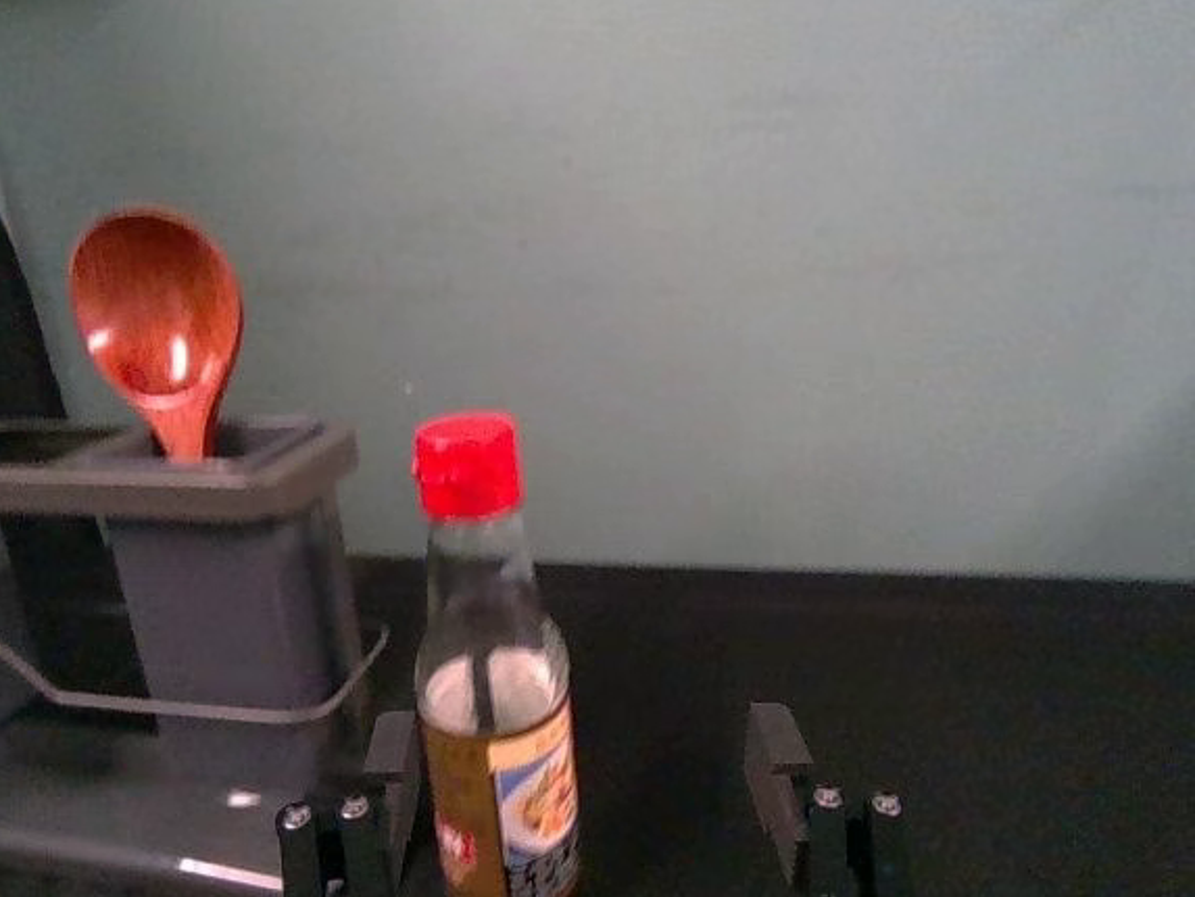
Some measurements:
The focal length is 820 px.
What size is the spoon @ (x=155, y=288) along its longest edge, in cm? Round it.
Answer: My estimate is 8 cm.
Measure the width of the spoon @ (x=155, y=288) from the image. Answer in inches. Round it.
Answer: About 2 in, judging by the image.
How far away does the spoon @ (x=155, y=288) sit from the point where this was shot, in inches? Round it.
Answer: About 11 in from the camera.
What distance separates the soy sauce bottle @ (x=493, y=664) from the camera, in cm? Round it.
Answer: Around 25 cm.
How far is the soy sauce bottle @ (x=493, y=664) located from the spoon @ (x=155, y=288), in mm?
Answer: Just about 173 mm.
